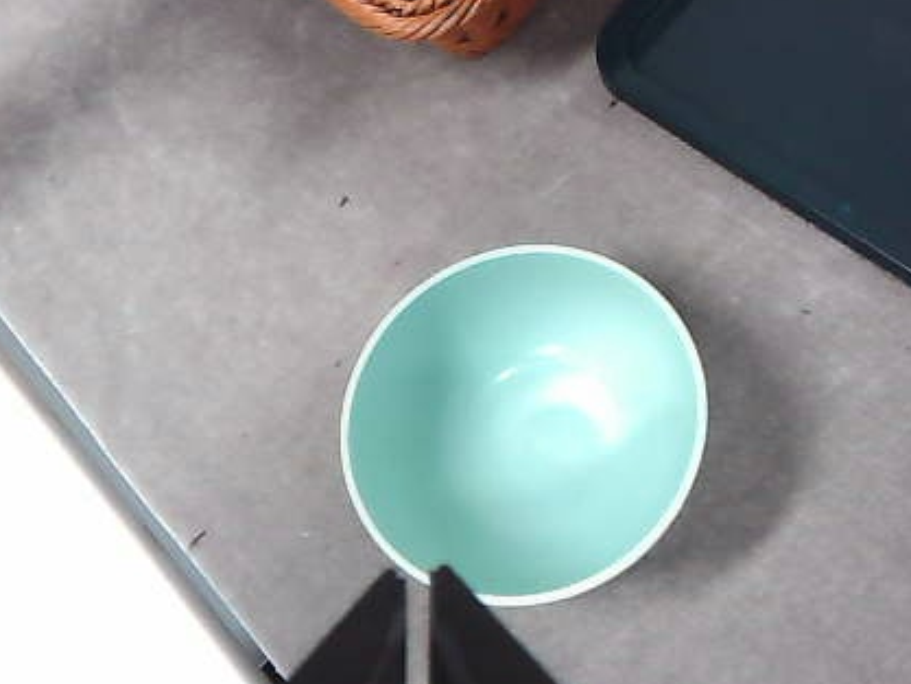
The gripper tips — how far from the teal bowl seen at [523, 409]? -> about 25.2 centimeters
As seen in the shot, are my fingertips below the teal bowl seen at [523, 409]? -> yes
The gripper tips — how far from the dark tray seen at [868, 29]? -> about 34.0 centimeters
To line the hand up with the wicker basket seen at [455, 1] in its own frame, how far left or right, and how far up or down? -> right 1.6 centimeters, up 6.5 centimeters
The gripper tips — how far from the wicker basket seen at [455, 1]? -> about 30.2 centimeters
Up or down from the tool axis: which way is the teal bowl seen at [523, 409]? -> down
